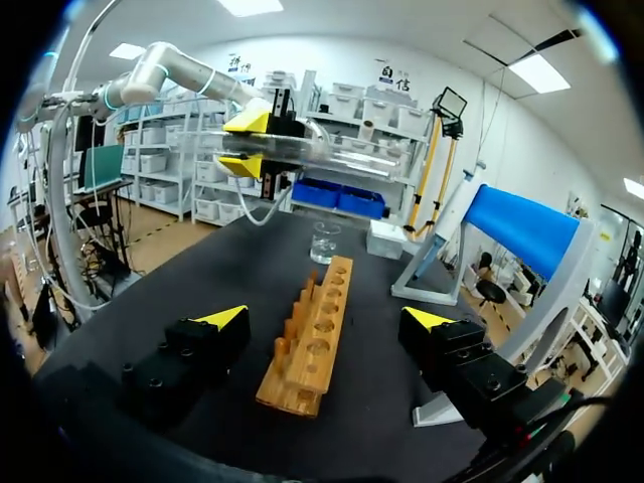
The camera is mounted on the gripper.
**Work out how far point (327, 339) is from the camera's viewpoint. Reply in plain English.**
It's roughly 18.5cm from the lens.

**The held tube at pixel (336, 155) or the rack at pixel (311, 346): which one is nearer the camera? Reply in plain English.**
The held tube.

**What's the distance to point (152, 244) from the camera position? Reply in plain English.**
164.1cm, roughly.

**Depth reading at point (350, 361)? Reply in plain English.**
I'd say 25.2cm.

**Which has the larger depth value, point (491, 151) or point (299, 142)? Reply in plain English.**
Point (491, 151) is the more distant one.

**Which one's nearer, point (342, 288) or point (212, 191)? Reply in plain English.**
Should be point (342, 288).

